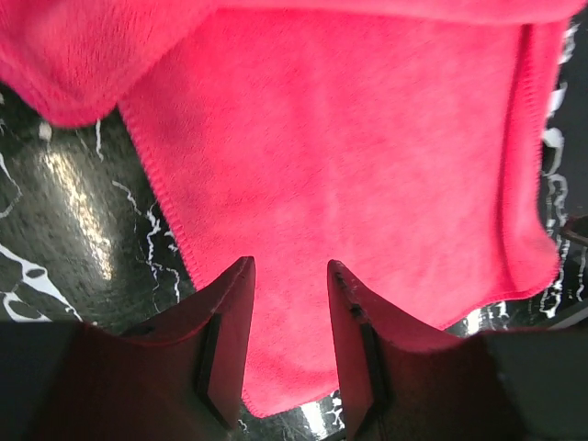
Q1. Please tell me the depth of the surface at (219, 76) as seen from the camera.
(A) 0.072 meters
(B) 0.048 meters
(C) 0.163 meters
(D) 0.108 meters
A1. C

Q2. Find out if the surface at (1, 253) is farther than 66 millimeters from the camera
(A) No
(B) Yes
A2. B

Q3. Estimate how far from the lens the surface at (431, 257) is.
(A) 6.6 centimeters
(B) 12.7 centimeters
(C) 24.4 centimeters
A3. C

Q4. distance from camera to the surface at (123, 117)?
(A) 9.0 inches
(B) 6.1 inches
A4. B

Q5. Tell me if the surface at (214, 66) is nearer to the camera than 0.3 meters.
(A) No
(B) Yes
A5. B

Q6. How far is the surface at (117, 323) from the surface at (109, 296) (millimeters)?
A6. 17 millimeters

